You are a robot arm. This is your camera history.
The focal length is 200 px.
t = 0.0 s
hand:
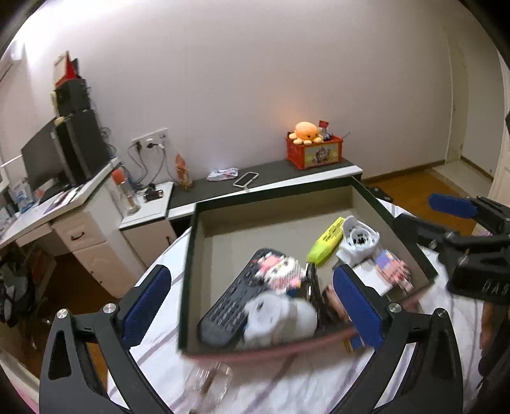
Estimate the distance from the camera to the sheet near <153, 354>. 164 mm
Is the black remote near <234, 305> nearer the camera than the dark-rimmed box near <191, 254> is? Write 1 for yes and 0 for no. 1
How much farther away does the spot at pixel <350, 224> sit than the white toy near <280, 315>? 90 mm
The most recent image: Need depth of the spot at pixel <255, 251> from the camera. 283 mm
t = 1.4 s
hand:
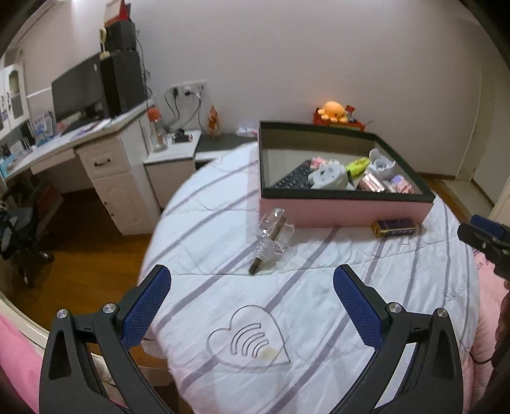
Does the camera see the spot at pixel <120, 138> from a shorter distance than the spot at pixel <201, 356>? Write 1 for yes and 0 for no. 0
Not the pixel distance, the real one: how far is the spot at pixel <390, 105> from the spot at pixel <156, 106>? 1819 mm
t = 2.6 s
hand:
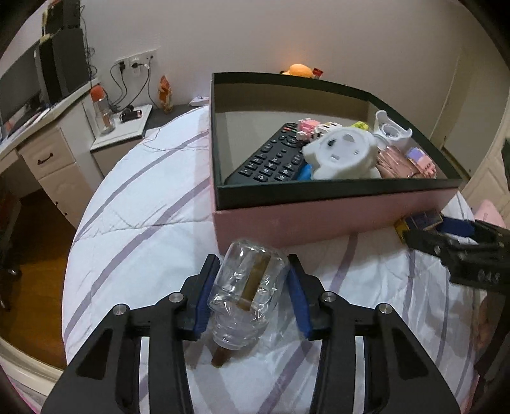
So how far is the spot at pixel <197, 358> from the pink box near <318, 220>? 104 mm
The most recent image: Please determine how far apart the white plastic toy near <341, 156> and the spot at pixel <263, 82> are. 200 mm
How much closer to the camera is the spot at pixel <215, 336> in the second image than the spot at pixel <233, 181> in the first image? 1006 mm
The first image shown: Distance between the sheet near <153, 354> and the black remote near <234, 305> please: 122 mm
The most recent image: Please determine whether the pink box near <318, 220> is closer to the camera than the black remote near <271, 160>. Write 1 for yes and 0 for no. 1
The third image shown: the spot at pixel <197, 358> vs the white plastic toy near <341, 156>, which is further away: The white plastic toy near <341, 156>
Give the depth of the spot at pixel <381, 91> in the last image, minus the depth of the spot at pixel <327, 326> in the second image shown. 1104 mm
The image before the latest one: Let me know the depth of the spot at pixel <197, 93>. 1057 mm
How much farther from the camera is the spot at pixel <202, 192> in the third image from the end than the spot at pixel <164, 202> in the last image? 940 mm
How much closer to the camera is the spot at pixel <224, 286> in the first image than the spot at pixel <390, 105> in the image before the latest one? 915 mm
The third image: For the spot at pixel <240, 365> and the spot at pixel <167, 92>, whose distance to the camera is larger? The spot at pixel <167, 92>
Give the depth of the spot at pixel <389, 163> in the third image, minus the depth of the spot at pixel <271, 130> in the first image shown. -1043 mm
